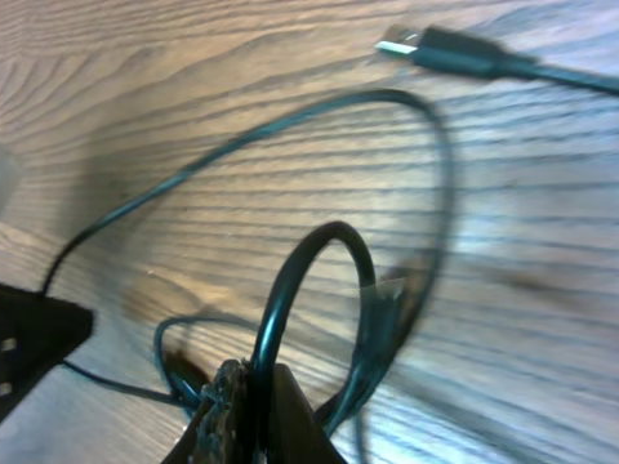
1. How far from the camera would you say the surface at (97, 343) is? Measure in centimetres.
It's roughly 25.5cm from the lens.
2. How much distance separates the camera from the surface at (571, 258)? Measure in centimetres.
I'd say 13.9cm.
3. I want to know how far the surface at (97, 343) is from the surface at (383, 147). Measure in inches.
It's about 8.4in.
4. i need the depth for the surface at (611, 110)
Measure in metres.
About 0.132m from the camera.
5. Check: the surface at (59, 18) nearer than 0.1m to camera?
Nope.
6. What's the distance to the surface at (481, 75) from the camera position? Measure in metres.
That's 0.141m.
